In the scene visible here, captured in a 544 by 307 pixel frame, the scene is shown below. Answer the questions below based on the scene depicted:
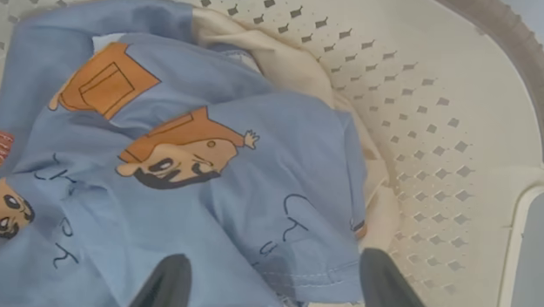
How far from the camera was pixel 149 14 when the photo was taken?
189 mm

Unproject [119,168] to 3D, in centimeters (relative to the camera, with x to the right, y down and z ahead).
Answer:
(-5.3, 0.6, 15.2)

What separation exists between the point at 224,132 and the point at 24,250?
9.8 cm

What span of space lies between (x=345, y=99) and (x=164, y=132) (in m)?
0.110

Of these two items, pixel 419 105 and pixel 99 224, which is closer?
pixel 99 224

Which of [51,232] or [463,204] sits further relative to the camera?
[463,204]

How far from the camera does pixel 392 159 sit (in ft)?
0.799

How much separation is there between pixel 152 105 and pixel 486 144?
0.488 ft

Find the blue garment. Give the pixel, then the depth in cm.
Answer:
[166,169], 14.9 cm

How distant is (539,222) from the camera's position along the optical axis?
180mm

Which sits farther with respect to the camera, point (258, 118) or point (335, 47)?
point (335, 47)

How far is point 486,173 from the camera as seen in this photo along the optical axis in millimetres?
199

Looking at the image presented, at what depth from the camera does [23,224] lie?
187mm

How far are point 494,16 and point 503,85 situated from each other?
0.032 m

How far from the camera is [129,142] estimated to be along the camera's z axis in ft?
0.521

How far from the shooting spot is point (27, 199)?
0.587 feet

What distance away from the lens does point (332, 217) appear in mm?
174

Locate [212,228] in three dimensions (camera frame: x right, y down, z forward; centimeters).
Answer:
(-2.0, 2.5, 14.3)
